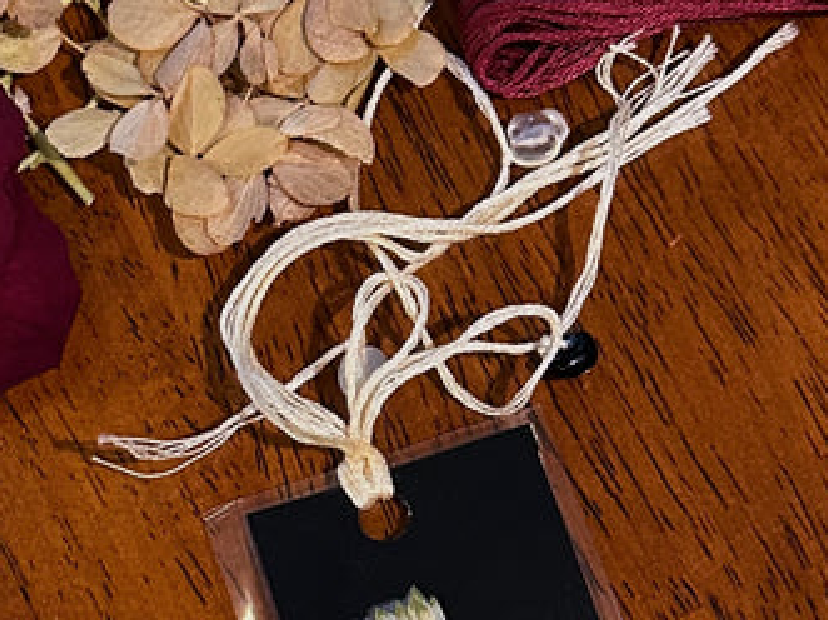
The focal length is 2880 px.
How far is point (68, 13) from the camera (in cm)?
40.4
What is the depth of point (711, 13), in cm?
39.4
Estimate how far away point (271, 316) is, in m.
0.40
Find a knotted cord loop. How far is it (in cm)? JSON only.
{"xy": [411, 293], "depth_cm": 39.3}
